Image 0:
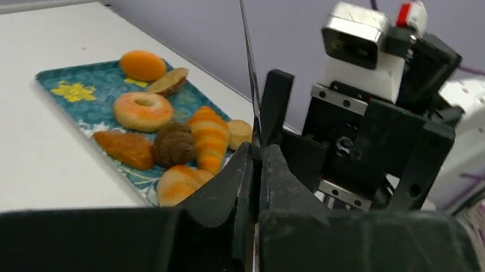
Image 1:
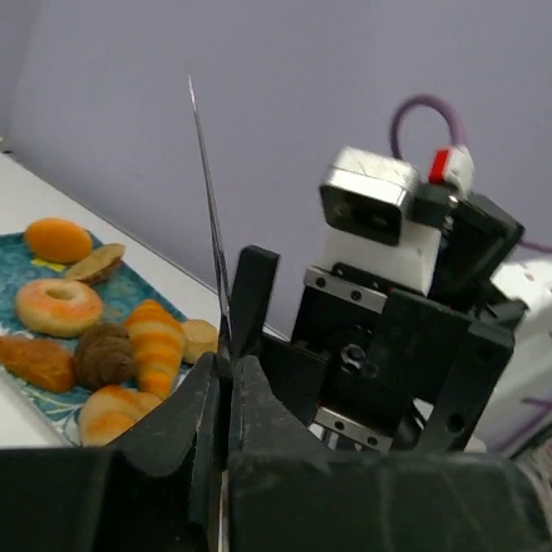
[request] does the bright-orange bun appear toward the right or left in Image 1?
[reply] left
